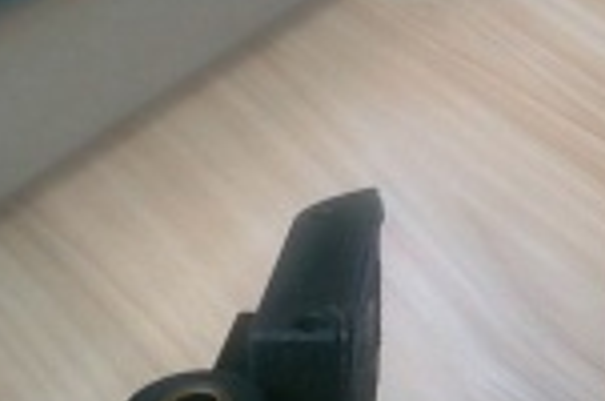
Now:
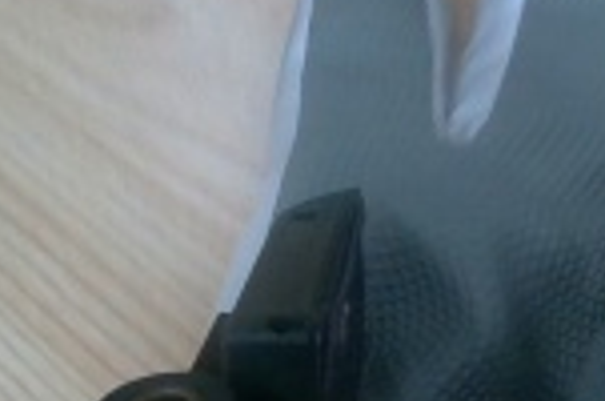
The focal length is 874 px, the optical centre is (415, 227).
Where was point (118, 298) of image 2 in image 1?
out of view
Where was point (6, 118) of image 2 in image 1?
out of view
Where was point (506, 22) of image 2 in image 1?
out of view
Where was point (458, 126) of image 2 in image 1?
out of view
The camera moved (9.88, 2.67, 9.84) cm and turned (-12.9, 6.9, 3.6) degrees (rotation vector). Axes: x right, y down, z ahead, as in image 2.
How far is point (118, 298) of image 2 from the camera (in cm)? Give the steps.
Same point in image 1: out of view, so can't triangulate
Estimated depth ≈ 14.0 cm
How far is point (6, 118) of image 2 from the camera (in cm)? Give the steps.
Same point in image 1: out of view, so can't triangulate
Estimated depth ≈ 15.0 cm
